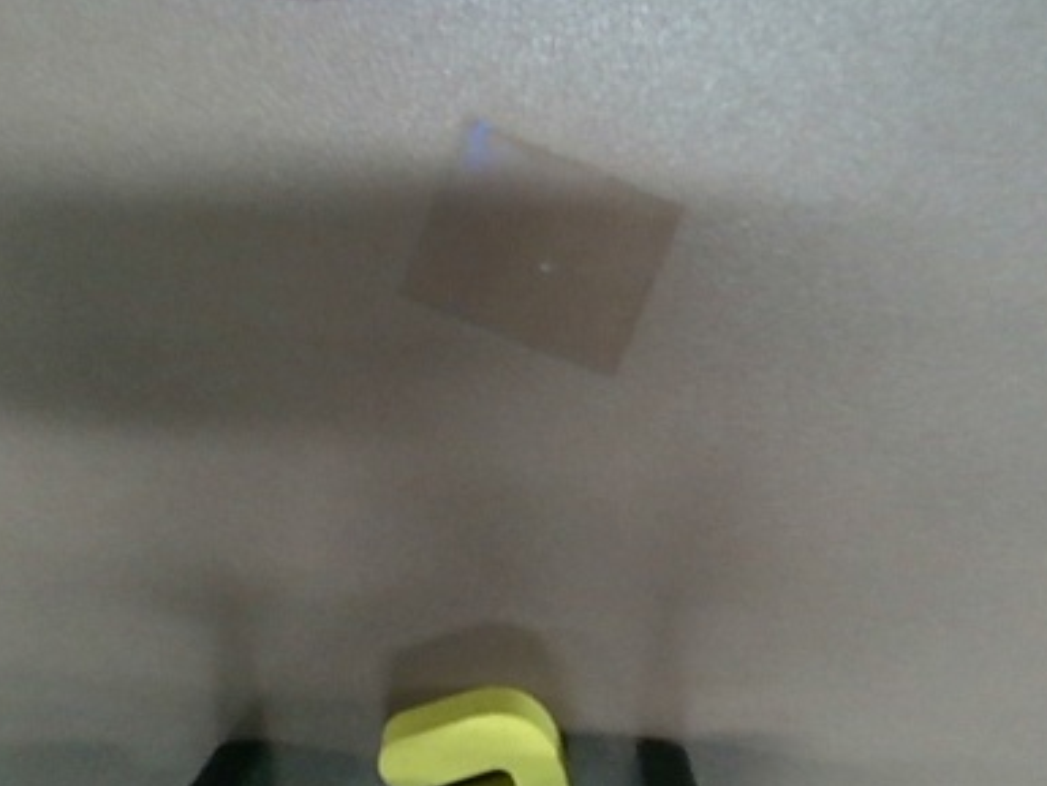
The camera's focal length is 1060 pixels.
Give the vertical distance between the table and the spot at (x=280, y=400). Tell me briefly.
Its height is 0.000 meters.
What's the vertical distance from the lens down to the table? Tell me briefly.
The camera is at 0.134 meters.
